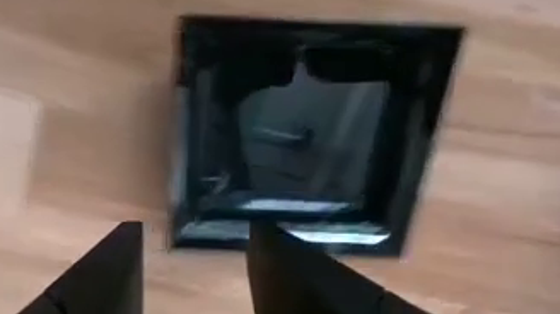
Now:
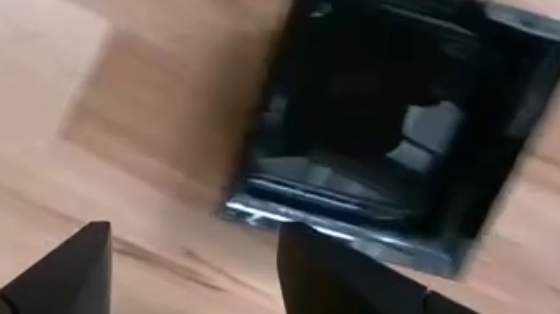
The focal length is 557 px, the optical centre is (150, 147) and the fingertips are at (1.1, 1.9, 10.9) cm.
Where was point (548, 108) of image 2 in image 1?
[451, 93]
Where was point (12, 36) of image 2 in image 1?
out of view
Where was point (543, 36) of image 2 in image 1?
[428, 33]
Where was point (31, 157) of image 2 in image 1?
[8, 221]
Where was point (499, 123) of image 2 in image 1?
[413, 112]
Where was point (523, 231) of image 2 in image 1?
[470, 193]
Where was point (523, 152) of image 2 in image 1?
[438, 130]
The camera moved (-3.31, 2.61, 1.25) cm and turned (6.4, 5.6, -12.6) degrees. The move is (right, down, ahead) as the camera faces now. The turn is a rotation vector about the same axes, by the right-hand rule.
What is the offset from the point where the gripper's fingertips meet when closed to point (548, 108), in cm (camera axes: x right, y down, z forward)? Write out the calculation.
Match in image 1: (451, 93)
Lens distortion: small
With the camera's turn undone = (451, 93) rotated by (-6.4, -5.6, 12.6) degrees = (382, 214)
Disparity in x = 382 − 548 = -166 px
Pixels from centre = 382 − 150 = 232 px
Depth = (focal length × move right − pixels from centre × move ahead) / disparity = (557 × (-3.31) − 232 × 1.25) / (-166) = (-1843.67 − 290) / (-166) = -2133.67 / (-166) = 12.9 cm
Right of the camera ≈ 9.4 cm
Down from the camera ≈ -0.9 cm
From the fingertips = (right, down, depth) − fingertips = (9.4, -0.9, 12.9) − (1.1, 1.9, 10.9) = (8.3, -2.8, 2.0) cm
Would the fingertips close on that exact spot? no
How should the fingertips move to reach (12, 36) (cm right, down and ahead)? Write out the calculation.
Match in image 1: out of view, so can't triangulate
Depth ≈ 13.6 cm
Right of the camera = (x − centre x) × depth / focal length = (12 − 150) × 13.6 / 557 = -3.4 cm
Down from the camera = (y − centre y) × depth / focal length = (36 − 147) × 13.6 / 557 = -2.7 cm
From the fingertips = (right, down, depth) − fingertips = (-3.4, -2.7, 13.6) − (1.1, 1.9, 10.9) = (-4.5, -4.6, 2.7) cm
Would the fingertips close on that exact spot? no
